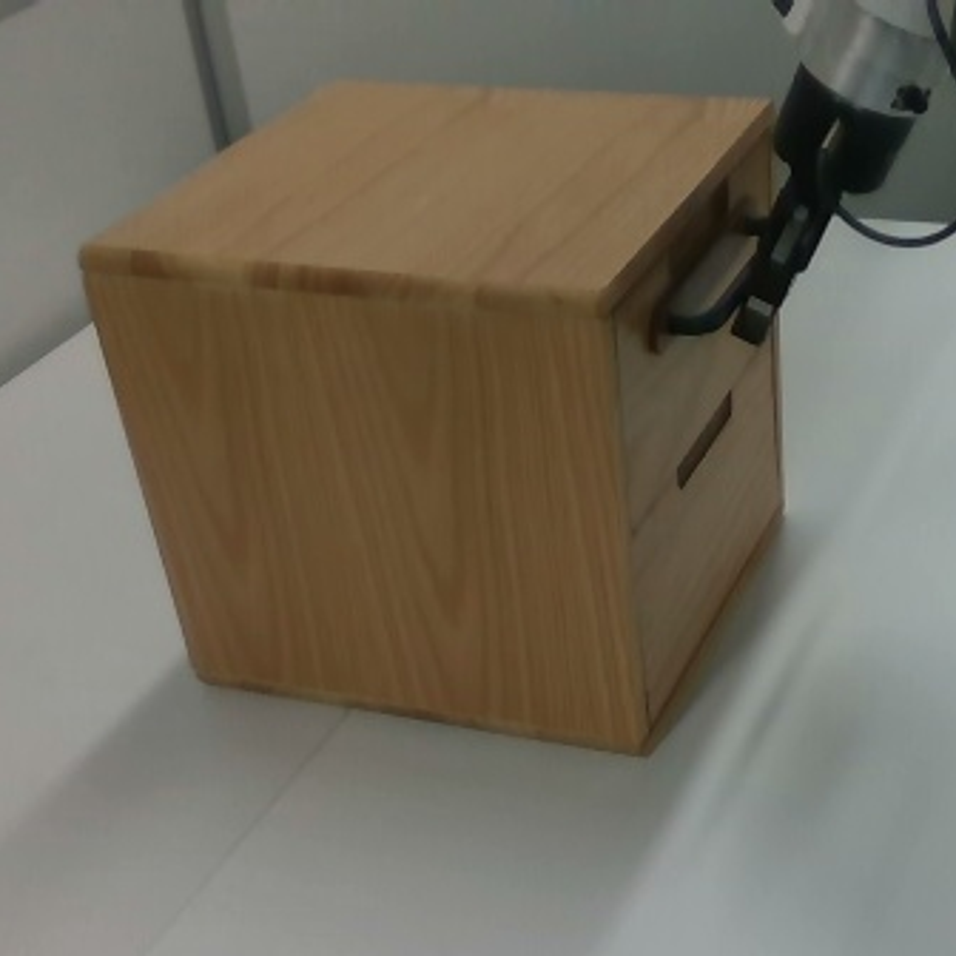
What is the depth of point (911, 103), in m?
0.966
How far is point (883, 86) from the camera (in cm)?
96.0
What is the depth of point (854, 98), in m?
0.967
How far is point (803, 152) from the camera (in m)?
1.004
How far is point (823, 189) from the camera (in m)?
1.013
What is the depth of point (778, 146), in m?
1.017
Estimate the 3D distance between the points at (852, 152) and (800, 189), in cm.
3.8
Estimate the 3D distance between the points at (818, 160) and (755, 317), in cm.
12.6
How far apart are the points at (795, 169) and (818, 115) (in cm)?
3.5
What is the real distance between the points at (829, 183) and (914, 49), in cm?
9.3
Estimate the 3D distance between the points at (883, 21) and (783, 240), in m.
0.136
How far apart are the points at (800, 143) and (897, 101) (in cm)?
6.3
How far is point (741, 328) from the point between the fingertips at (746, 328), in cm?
0.8
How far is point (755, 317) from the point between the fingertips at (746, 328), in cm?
2.3
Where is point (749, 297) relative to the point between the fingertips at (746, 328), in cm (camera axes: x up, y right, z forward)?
1.4, 0.0, -3.0
